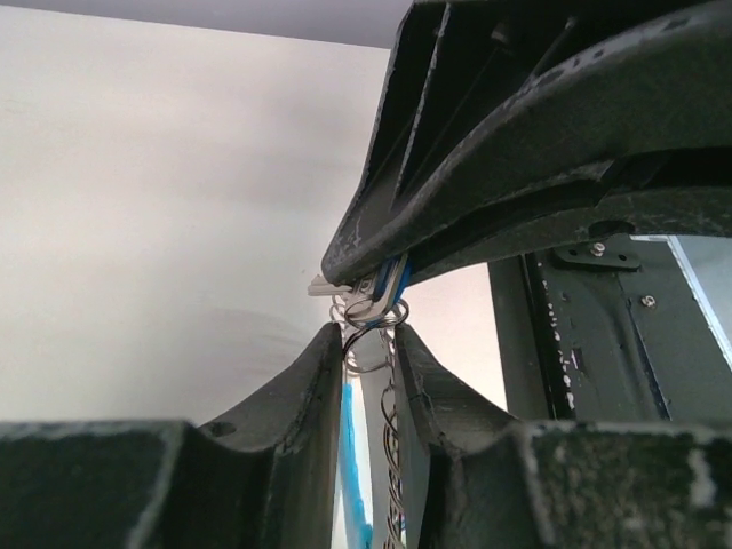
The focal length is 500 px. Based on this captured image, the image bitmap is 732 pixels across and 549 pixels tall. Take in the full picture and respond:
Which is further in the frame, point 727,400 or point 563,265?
point 563,265

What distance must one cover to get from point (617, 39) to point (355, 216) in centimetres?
9.0

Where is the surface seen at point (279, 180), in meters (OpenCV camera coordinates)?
(-0.074, -0.081, 0.426)

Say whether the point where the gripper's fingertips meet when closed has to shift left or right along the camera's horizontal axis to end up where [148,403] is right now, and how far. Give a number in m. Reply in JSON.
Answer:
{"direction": "left", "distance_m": 0.126}

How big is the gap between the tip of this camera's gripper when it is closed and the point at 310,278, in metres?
0.212

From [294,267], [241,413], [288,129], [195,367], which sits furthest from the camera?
[288,129]

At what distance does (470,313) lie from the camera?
0.348 m

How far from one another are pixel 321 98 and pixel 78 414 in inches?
14.87

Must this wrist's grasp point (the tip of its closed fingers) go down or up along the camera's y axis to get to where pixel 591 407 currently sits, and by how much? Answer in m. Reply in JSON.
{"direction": "down", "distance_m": 0.065}

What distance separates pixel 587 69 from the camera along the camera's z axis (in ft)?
0.217

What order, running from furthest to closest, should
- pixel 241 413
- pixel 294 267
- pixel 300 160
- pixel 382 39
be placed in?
pixel 382 39 > pixel 300 160 > pixel 294 267 > pixel 241 413

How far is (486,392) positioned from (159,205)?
0.285 meters

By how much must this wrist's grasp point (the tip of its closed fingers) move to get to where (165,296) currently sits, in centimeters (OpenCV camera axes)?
(-13.6, -0.3, 18.5)

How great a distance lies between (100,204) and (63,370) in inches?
5.88

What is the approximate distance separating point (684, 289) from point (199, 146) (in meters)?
0.422

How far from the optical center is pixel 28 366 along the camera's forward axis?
29.2 cm

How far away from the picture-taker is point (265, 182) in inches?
16.65

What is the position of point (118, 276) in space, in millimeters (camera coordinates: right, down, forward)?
(-171, 1, 343)

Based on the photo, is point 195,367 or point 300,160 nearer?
point 195,367

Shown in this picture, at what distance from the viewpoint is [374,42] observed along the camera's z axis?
638 mm

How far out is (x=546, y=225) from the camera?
10.5cm

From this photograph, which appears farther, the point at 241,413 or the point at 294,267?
the point at 294,267

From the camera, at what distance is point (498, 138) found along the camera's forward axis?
0.085 meters

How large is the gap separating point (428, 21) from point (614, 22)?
6.3 cm

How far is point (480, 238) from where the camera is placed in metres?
0.115

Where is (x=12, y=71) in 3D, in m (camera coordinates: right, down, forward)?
(-0.357, -0.205, 0.500)

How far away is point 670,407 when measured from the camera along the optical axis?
0.307m
